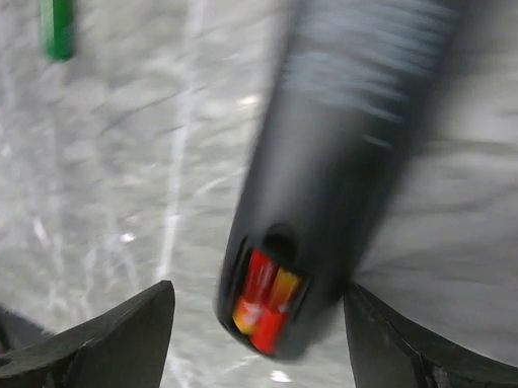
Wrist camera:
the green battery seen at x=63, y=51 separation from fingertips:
5 inches
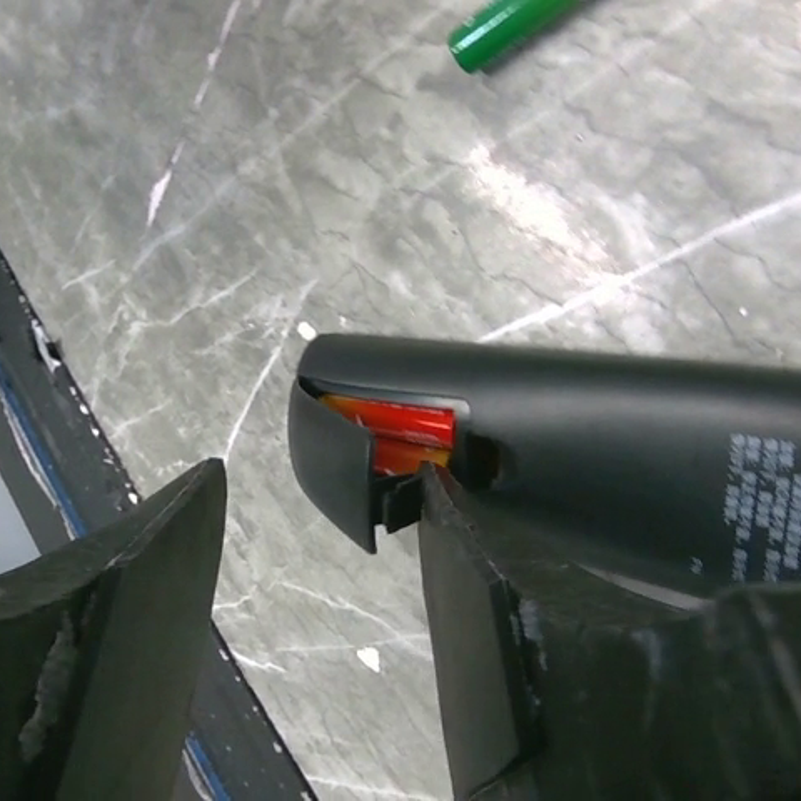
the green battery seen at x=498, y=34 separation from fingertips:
4 inches
